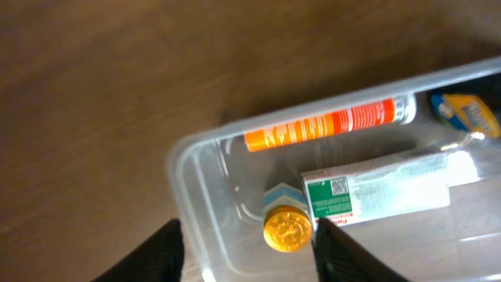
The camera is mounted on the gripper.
Starting from the current fingertip position, how should the arm move in the gripper frame to reach the container near (437, 244)? Report lengths in centimeters.
Answer: Right by 19.5 centimetres, down by 13.9 centimetres and forward by 11.9 centimetres.
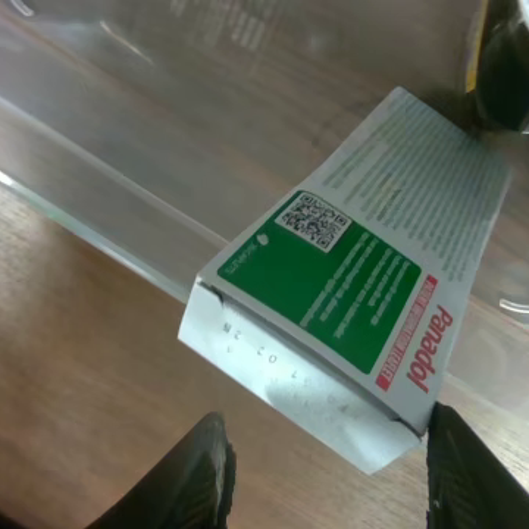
Starting from the current fingertip position, how should the arm move in the gripper frame to reach the white-and-green carton near (329, 301)? Report lengths in centimeters.
Answer: Right by 0.5 centimetres, up by 2.3 centimetres and forward by 1.3 centimetres.
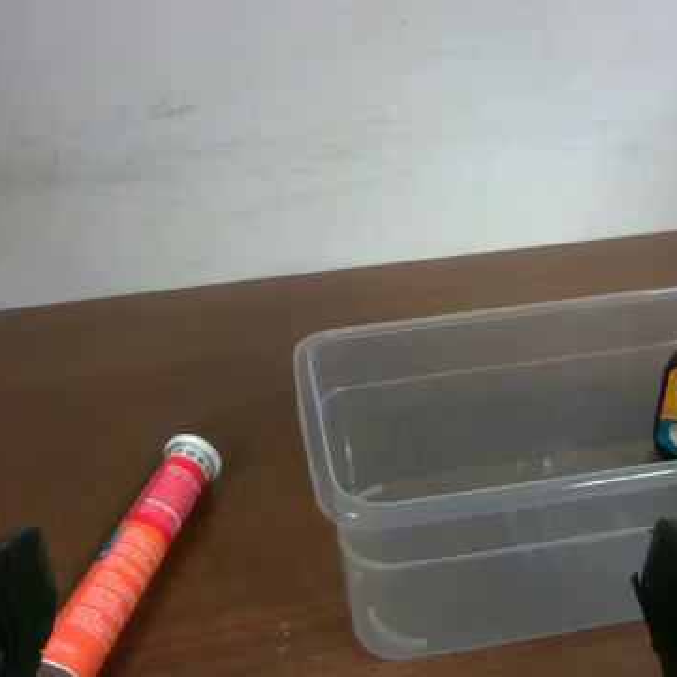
Starting from the current fingertip position, how should the arm move in the gripper frame to reach the orange tube near (91, 621)? Report lengths in centimeters.
Answer: Left by 11.2 centimetres, down by 14.9 centimetres and forward by 10.9 centimetres.
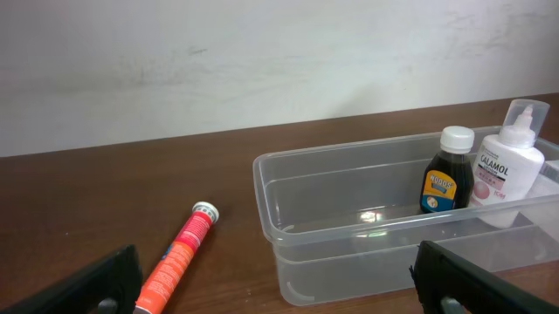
Starting from the current fingertip position, how should the arm move in the gripper frame to reach the orange tube near (162, 283)? Report lengths in centimeters.
Answer: Left by 11.1 centimetres, down by 14.9 centimetres and forward by 11.4 centimetres.
